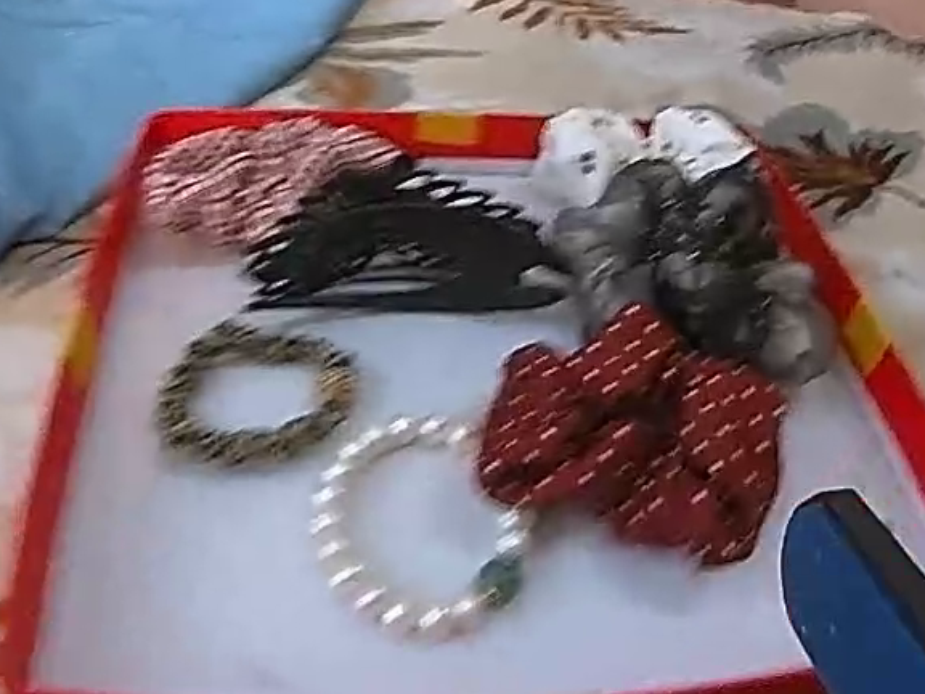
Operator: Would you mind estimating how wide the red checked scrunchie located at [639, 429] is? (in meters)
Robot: Approximately 0.059 m.
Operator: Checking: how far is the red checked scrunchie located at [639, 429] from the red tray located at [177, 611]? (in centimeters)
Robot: Approximately 13.4 cm.
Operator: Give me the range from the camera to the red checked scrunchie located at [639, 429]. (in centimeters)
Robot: Approximately 25.9 cm.
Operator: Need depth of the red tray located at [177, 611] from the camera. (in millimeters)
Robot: Approximately 243 mm.
